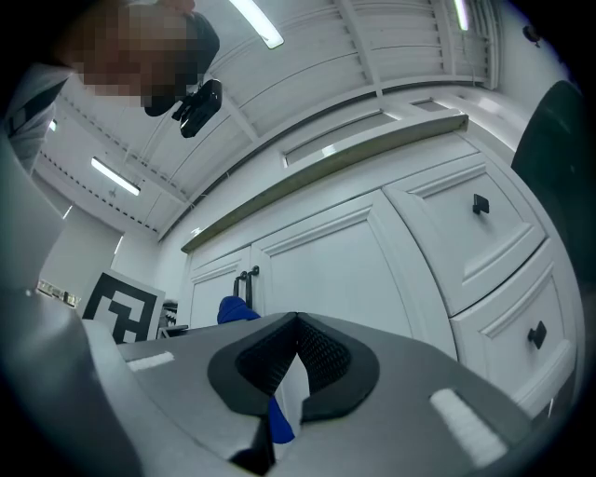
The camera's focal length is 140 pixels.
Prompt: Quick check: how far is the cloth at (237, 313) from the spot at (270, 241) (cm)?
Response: That's roughly 15.2 cm.

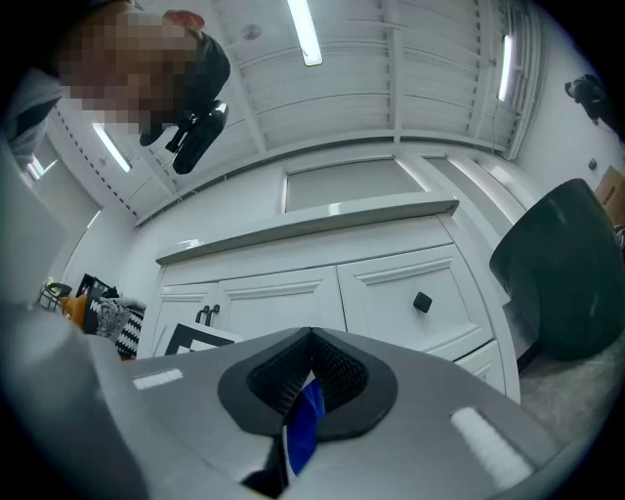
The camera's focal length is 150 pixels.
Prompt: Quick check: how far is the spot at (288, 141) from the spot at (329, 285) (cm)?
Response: That's roughly 231.7 cm.

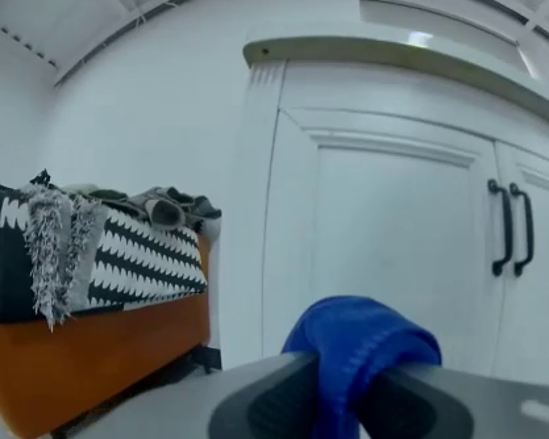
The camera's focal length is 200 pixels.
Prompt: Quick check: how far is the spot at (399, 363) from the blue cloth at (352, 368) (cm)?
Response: That's roughly 2.6 cm.

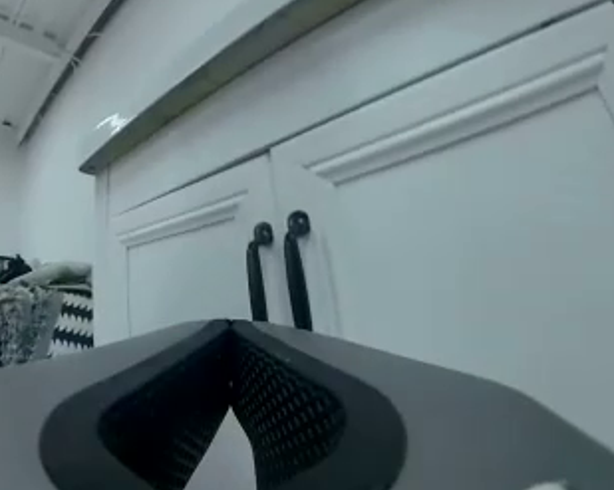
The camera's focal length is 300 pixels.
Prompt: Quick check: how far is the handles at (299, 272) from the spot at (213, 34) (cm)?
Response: That's roughly 23.8 cm.

